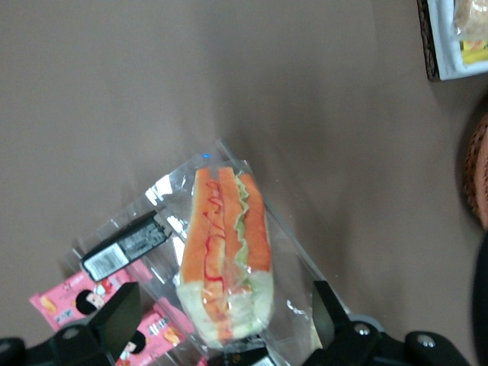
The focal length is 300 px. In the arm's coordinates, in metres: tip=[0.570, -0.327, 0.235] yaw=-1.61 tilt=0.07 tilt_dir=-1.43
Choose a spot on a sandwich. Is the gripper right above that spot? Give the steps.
Sandwich: at (225, 255)
Going straight down, the gripper lands at: (228, 284)
Error right in the image ≈ -0.001 m
Error up in the image ≈ 0.015 m
Image right, in the arm's axes = (cos(yaw), sin(yaw)) = (cos(-1.61), sin(-1.61)) = (-0.039, -0.999)
Image up, in the arm's axes = (-sin(yaw), cos(yaw)) = (0.999, -0.039)
Move = error right × image right + error up × image up = -0.001 × (-0.039, -0.999) + 0.015 × (0.999, -0.039) = (0.015, 0.000) m
Goal = tip + move = (0.570, -0.327) + (0.015, 0.000) = (0.585, -0.327) m
Distance to move = √(0.015² + 0.000²) = 0.015 m
Lined up (within 0.02 m)? 0.015 < 0.02, so yes
